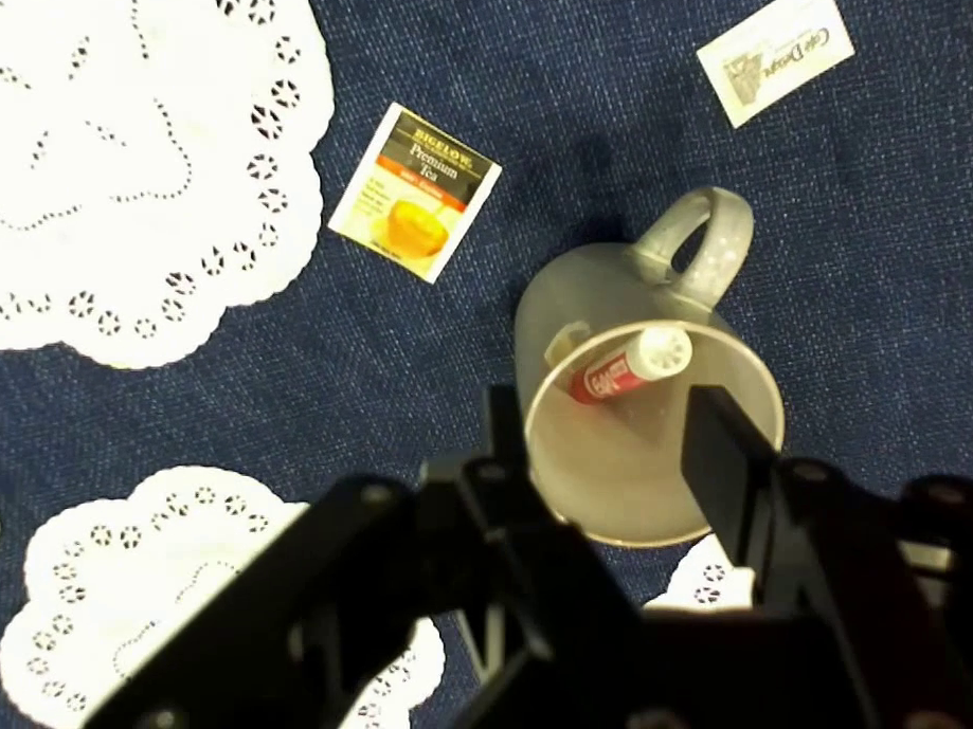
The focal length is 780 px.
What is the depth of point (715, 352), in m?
0.288
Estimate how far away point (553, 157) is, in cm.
34.6
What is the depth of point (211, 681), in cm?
8.3
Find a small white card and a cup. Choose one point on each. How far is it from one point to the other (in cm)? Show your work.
Small white card: pixel (786, 44), depth ≈ 33.0 cm
Cup: pixel (607, 293), depth ≈ 28.5 cm
Offset in the image plane ≈ 13.8 cm
Depth offset = 33.0 - 28.5 = 4.5 cm
Straight-line distance = √(offset in the image plane² + depth offset²) = √(13.8² + 4.5²) = 14.5 cm
